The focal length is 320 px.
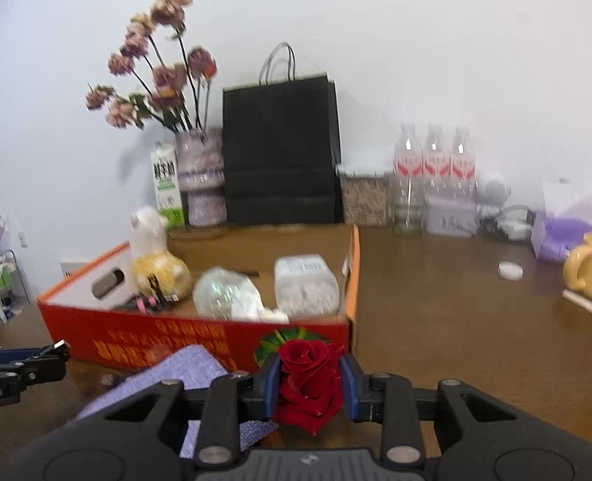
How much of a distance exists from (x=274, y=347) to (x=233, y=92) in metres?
0.626

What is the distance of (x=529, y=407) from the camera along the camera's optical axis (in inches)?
6.92

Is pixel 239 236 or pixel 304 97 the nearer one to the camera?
pixel 239 236

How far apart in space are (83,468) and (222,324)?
17.6 cm

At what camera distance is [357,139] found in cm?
72.3

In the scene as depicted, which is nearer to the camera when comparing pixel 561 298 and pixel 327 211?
pixel 561 298

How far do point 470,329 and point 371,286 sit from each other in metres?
0.143

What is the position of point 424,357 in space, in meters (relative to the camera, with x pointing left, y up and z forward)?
(-0.115, -0.102, 0.257)

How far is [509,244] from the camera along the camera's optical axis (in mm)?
525

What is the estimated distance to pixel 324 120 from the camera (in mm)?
620

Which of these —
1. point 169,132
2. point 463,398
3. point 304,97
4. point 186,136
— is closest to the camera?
point 463,398

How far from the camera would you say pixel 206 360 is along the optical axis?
19.2 centimetres

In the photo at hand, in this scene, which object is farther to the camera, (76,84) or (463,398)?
(76,84)

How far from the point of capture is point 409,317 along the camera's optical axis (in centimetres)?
32.3

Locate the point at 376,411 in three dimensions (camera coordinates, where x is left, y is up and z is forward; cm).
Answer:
(-2.4, -5.1, 8.5)

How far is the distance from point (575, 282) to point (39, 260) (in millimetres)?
1945

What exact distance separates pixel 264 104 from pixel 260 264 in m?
0.391

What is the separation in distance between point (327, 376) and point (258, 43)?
2.686 feet

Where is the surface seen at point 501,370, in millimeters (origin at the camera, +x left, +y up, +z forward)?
(-182, -109, 223)

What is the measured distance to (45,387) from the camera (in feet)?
0.759

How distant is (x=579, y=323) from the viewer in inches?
10.30

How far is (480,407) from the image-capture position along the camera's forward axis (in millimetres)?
68

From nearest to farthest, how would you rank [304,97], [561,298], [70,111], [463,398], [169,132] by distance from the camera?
[463,398]
[561,298]
[304,97]
[169,132]
[70,111]
